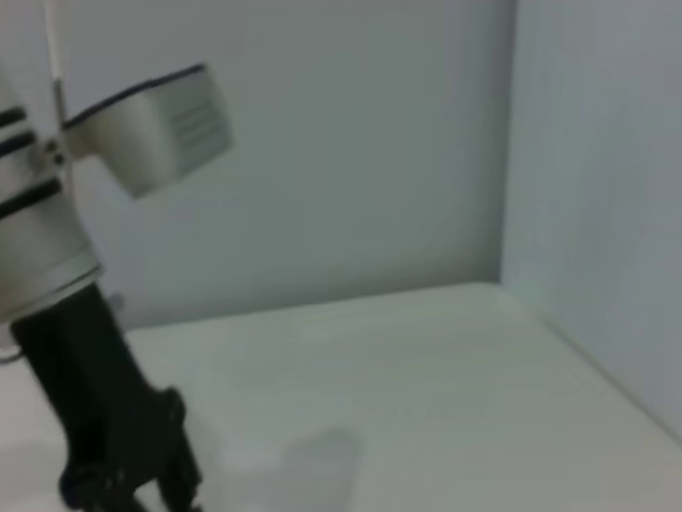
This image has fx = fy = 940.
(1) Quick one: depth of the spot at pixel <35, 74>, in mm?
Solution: 706 mm
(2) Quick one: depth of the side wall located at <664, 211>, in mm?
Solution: 613 mm
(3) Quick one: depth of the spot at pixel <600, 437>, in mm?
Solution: 644 mm
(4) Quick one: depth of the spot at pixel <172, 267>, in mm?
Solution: 802 mm
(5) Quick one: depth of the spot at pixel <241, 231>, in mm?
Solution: 806 mm
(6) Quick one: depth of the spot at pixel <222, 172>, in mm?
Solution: 779 mm
